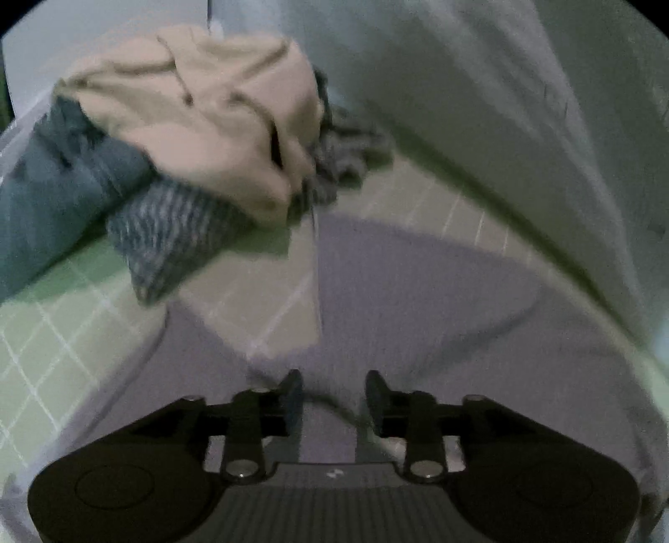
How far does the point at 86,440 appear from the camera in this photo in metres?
0.136

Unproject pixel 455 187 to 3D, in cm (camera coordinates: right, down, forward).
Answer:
(14.0, -13.4, 33.0)

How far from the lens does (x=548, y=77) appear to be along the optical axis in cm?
16.4

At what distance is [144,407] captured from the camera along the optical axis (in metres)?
0.159

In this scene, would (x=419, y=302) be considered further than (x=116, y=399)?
Yes

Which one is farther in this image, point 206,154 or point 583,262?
point 583,262

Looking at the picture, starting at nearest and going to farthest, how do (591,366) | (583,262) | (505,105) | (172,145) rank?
(172,145), (505,105), (591,366), (583,262)

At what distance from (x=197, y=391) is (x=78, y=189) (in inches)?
6.12

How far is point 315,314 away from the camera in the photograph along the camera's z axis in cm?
21.7

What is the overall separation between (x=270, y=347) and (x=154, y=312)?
0.087m

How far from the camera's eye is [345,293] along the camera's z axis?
230 mm

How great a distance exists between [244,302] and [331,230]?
0.100 meters

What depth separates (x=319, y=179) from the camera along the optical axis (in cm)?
26.2

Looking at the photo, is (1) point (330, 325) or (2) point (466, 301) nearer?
(1) point (330, 325)

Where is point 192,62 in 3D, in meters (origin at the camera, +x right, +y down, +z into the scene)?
(-0.101, -0.169, 0.155)

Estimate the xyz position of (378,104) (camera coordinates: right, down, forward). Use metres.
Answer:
(0.045, -0.213, 0.287)

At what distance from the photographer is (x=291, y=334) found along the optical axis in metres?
0.206

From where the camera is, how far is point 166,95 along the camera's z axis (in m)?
0.153

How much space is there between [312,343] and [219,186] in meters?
0.117

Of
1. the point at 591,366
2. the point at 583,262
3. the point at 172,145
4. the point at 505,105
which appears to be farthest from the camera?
the point at 583,262

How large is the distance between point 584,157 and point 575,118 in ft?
0.127

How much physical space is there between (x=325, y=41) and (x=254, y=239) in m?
0.233

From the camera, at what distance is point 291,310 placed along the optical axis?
8.45 inches
